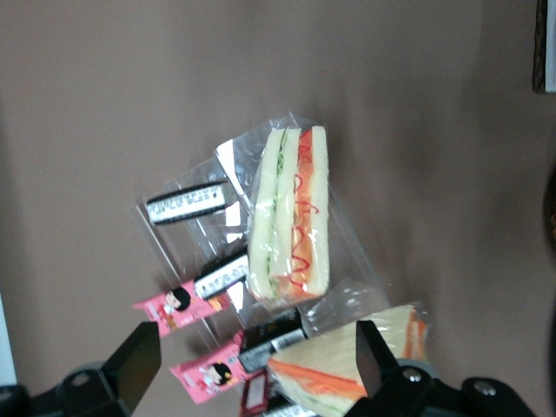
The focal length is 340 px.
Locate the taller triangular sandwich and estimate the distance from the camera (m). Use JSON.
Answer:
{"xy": [328, 354], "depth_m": 0.282}

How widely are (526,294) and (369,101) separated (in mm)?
344

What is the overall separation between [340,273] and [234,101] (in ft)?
0.90

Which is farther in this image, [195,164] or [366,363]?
[195,164]

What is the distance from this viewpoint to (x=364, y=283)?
467mm

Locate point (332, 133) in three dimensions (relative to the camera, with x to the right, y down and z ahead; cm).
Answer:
(6.6, -9.9, 43.6)

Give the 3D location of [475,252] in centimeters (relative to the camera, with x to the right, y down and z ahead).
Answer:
(26.4, 5.9, 45.3)

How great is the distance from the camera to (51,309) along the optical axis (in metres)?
0.49

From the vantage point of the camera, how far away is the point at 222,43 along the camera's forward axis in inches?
16.65

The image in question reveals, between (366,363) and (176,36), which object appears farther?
(176,36)

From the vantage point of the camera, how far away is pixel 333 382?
25.8cm

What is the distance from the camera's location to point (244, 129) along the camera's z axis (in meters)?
0.44

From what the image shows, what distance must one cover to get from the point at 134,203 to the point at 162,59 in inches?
7.69

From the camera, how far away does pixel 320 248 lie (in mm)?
214

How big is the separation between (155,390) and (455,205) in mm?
514

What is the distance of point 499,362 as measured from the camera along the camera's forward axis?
47.7 centimetres

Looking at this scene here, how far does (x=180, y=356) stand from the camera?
0.49m

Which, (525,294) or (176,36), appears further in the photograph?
(525,294)
